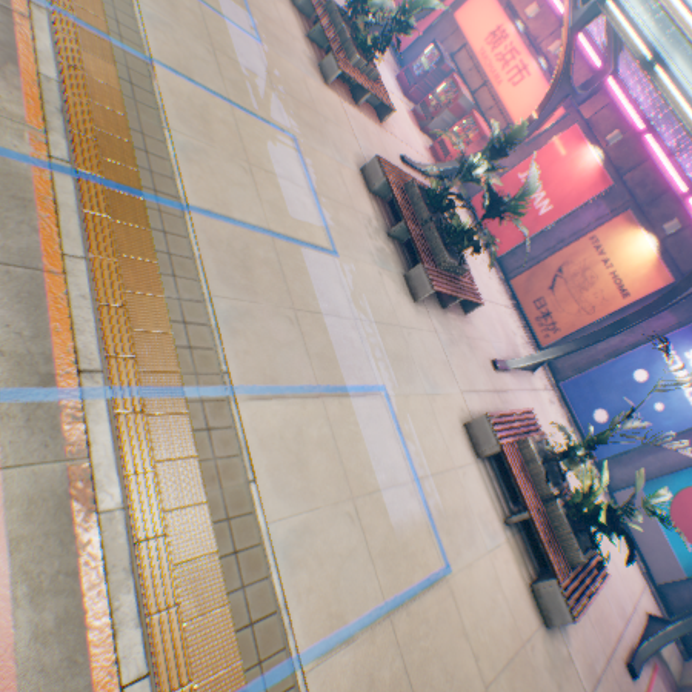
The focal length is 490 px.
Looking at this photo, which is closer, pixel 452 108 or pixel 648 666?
pixel 648 666

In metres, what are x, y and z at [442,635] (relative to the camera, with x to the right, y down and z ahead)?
(1.36, 4.01, 6.88)

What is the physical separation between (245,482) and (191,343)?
1785 mm

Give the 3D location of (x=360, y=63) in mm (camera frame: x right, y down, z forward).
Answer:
(465, -8191, 13982)

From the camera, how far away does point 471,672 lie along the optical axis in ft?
22.8

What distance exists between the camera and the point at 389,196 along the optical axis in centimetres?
1253

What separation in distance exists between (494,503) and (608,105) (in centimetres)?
1335

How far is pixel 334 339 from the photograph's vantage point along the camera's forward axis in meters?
8.28

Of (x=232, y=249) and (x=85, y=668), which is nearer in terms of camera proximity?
(x=85, y=668)

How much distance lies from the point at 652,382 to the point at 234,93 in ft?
43.5

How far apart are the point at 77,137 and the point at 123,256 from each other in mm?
1733

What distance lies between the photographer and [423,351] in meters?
10.4

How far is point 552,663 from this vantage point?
334 inches

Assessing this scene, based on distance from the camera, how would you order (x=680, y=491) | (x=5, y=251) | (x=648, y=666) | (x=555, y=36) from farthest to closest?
(x=555, y=36) > (x=680, y=491) > (x=648, y=666) > (x=5, y=251)

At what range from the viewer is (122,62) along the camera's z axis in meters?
7.71

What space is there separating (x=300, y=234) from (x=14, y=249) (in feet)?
15.4

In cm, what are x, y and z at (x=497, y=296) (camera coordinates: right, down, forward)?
(508, -169, 1593)

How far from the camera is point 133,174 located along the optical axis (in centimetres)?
678

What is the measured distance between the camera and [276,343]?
284 inches

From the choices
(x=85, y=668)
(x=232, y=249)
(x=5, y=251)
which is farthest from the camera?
(x=232, y=249)

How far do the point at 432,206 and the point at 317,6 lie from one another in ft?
23.9

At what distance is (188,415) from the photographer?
18.7ft
